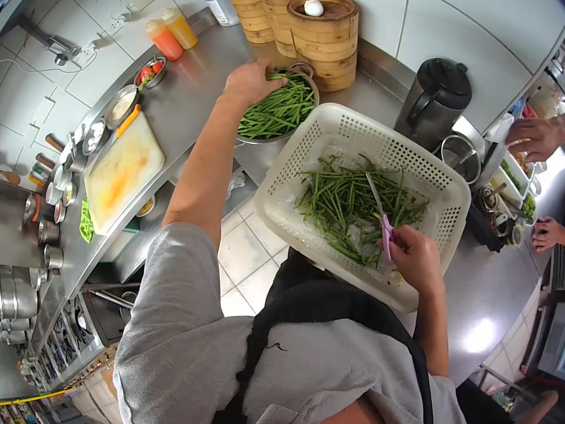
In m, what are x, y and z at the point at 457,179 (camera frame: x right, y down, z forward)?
(0.363, -0.067, 0.371)

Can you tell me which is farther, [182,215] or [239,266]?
[239,266]

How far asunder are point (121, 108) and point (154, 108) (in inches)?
6.35

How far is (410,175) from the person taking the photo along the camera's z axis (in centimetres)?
46.3

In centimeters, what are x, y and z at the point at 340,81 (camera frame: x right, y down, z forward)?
(15.9, -35.5, 54.0)

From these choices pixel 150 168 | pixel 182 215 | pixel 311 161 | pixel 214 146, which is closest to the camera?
pixel 182 215

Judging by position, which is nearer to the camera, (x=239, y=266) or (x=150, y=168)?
(x=150, y=168)

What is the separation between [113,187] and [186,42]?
2.233 feet

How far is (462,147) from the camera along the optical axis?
43.3 cm

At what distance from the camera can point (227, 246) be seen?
1.463 meters

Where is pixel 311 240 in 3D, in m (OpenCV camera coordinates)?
(0.062, 0.059, 0.477)

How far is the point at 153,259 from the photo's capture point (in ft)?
0.754

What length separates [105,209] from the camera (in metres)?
0.632

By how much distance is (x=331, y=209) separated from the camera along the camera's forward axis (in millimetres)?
499

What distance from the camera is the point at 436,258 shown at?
31.8cm

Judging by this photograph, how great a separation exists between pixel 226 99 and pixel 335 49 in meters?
0.293

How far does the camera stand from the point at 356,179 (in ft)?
1.639

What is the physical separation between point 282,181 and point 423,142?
33.3cm

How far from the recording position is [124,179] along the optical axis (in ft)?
2.050

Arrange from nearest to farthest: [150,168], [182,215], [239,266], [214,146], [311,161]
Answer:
1. [182,215]
2. [214,146]
3. [311,161]
4. [150,168]
5. [239,266]

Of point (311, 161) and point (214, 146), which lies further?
point (311, 161)

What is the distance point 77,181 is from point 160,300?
1048mm

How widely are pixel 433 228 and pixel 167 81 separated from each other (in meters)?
1.093
